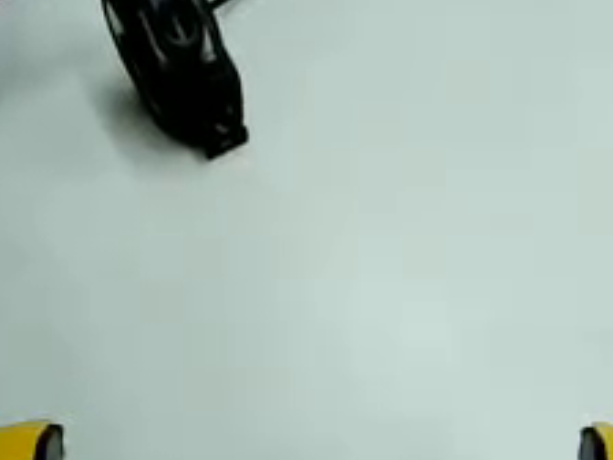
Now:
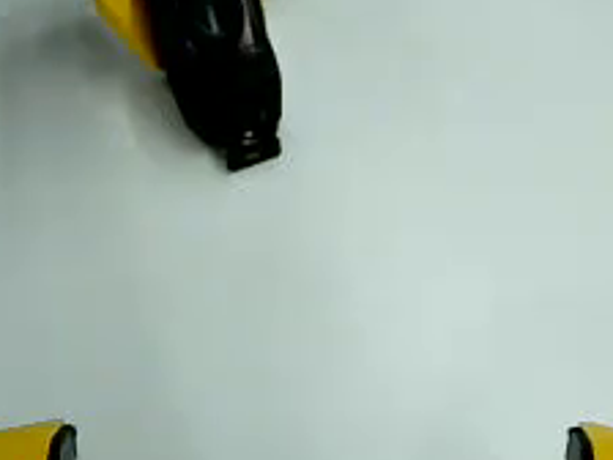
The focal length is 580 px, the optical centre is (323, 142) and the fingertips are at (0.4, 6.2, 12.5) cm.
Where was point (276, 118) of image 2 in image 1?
[240, 111]
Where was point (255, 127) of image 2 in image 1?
[224, 120]
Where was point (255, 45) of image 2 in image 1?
[214, 52]
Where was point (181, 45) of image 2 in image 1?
[153, 55]
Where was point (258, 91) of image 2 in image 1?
[223, 89]
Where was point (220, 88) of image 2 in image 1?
[191, 90]
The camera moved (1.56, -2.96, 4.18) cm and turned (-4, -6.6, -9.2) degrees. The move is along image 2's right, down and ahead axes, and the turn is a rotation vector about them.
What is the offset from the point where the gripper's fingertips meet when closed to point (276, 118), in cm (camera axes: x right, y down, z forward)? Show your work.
In image 1: (240, 111)
Lens distortion: small
With the camera's turn undone = (240, 111) rotated by (4, 6.6, 9.2) degrees = (316, 63)
Disparity in y = 63 - 118 = -55 px
Pixels from centre = 63 - 142 = -79 px
Depth = (focal length · move down - pixels from centre · move ahead) / disparity = (580 · (-2.96) - (-79) · 4.18) / (-55) = (-1716.8 - (-330.22)) / (-55) = -1386.58 / (-55) = 25.2 cm
Right of the camera = (x - centre x) · depth / focal length = (276 - 323) · 25.2 / 580 = -2.0 cm
Down from the camera = (y - centre y) · depth / focal length = (118 - 142) · 25.2 / 580 = -1.0 cm
Offset = (right, down, depth) - fingertips = (-2.0, -1.0, 25.2) - (0.4, 6.2, 12.5) = (-2.4, -7.2, 12.7) cm
If I closed now, would that point be between the fingertips? no
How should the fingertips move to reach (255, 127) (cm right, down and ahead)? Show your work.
In image 1: (224, 120)
Lens distortion: small
With the camera's turn undone = (224, 120) rotated by (4, 6.6, 9.2) degrees = (299, 70)
Disparity in y = 70 - 127 = -57 px
Pixels from centre = 70 - 142 = -72 px
Depth = (focal length · move down - pixels from centre · move ahead) / disparity = (580 · (-2.96) - (-72) · 4.18) / (-57) = (-1716.8 - (-300.96)) / (-57) = -1415.84 / (-57) = 24.8 cm
Right of the camera = (x - centre x) · depth / focal length = (255 - 323) · 24.8 / 580 = -2.9 cm
Down from the camera = (y - centre y) · depth / focal length = (127 - 142) · 24.8 / 580 = -0.6 cm
Offset = (right, down, depth) - fingertips = (-2.9, -0.6, 24.8) - (0.4, 6.2, 12.5) = (-3.3, -6.8, 12.3) cm
If I closed now, would that point be between the fingertips? no
